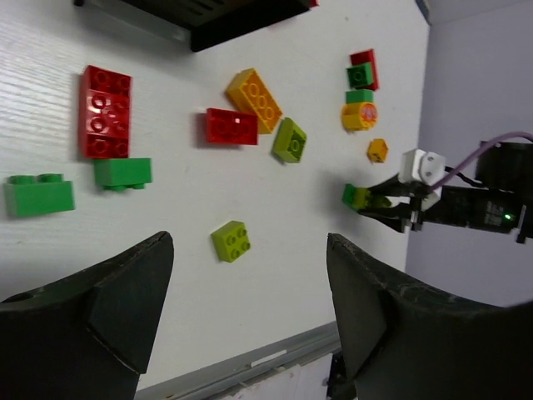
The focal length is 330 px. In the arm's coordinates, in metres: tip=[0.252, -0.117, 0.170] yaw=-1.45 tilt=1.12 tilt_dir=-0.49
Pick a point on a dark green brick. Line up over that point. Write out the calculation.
Dark green brick: pixel (115, 174)
Going straight down, the gripper lands at: (98, 217)
Error right in the picture ~ -0.001 m
Error up in the picture ~ 0.032 m
Picture right, in the arm's axes = (cos(yaw), sin(yaw)) = (cos(-1.45), sin(-1.45)) = (0.121, -0.993)
Picture up, in the arm's axes = (-sin(yaw), cos(yaw)) = (0.993, 0.121)
Move = error right * picture right + error up * picture up = -0.001 * (0.121, -0.993) + 0.032 * (0.993, 0.121) = (0.032, 0.005) m
New position = tip + move = (0.252, -0.117) + (0.032, 0.005) = (0.284, -0.112) m
Distance to move = sqrt(0.032**2 + 0.005**2) = 0.032 m
Already lined up (within 0.02 m)? 0.032 >= 0.02, so no
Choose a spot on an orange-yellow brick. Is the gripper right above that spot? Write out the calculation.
Orange-yellow brick: pixel (246, 91)
Going straight down, the gripper lands at: (98, 217)
Error right in the picture ~ 0.137 m
Error up in the picture ~ 0.120 m
Picture right, in the arm's axes = (cos(yaw), sin(yaw)) = (cos(-1.45), sin(-1.45)) = (0.121, -0.993)
Picture up, in the arm's axes = (-sin(yaw), cos(yaw)) = (0.993, 0.121)
Move = error right * picture right + error up * picture up = 0.137 * (0.121, -0.993) + 0.120 * (0.993, 0.121) = (0.136, -0.122) m
New position = tip + move = (0.252, -0.117) + (0.136, -0.122) = (0.388, -0.239) m
Distance to move = sqrt(0.136**2 + (-0.122)**2) = 0.183 m
Lined up (within 0.02 m)? 0.183 >= 0.02, so no
